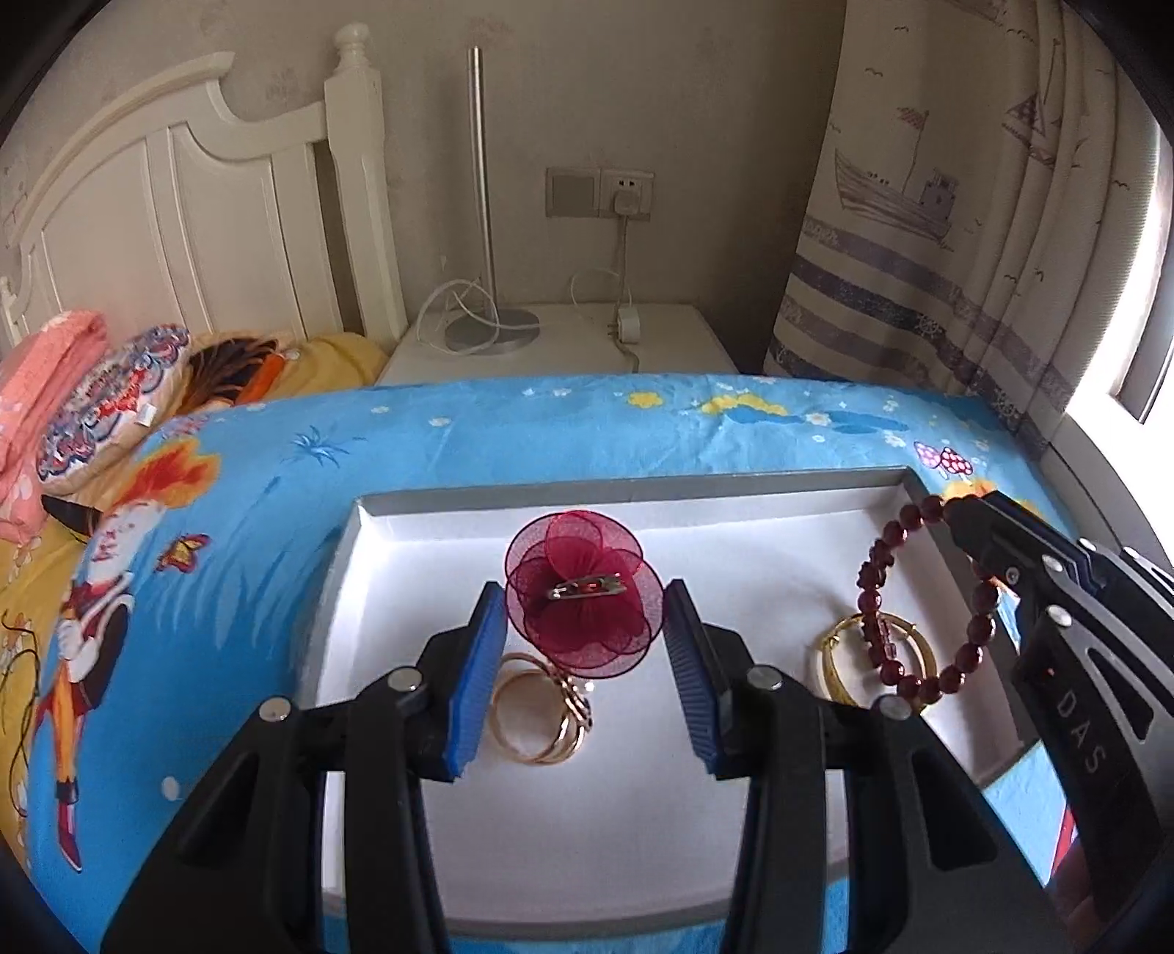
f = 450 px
> Check whether the width of the red flower brooch is under 1 inch.
no
